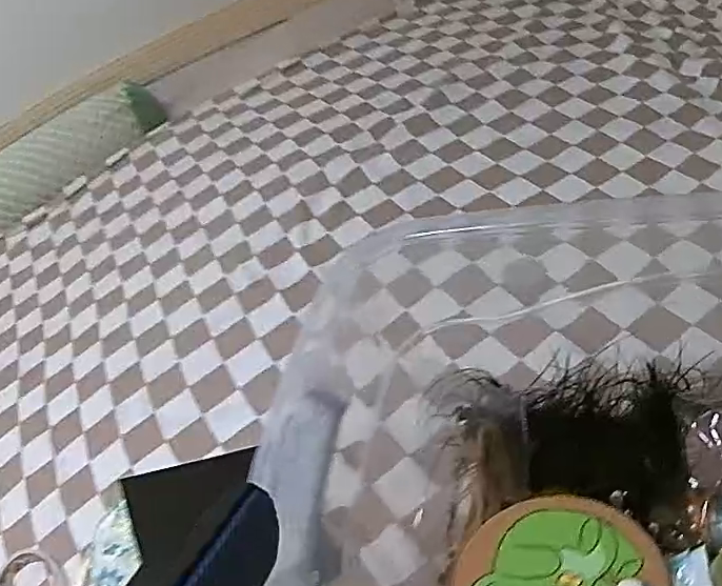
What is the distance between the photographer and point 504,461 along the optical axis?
0.322 m

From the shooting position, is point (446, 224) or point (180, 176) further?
point (180, 176)

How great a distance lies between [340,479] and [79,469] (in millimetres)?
368

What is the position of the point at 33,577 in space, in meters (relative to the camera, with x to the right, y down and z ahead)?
(-0.293, 0.227, 0.460)

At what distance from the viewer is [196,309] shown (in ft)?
2.102

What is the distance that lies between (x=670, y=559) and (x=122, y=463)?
0.439 metres

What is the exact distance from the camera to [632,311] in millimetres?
310

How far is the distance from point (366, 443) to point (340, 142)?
564 millimetres

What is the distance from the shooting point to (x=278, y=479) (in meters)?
0.240

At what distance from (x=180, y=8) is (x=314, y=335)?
97.2 centimetres

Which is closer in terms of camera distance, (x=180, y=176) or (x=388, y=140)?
(x=388, y=140)

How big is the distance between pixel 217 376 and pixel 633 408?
0.367 metres

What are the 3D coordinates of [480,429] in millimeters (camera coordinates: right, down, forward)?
(60, 71, 326)

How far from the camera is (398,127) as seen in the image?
2.577ft

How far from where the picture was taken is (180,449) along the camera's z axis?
1.695 feet

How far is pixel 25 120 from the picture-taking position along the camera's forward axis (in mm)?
992

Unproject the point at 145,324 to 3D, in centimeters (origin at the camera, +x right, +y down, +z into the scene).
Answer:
(-22.7, 3.1, 65.0)

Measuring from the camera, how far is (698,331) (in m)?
0.308

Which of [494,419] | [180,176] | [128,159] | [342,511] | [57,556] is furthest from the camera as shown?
[128,159]

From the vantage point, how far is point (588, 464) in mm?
323

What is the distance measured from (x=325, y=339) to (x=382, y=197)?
0.427 metres

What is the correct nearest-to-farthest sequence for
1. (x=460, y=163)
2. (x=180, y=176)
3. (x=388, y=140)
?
(x=460, y=163) < (x=388, y=140) < (x=180, y=176)

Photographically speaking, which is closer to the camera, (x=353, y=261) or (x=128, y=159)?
(x=353, y=261)
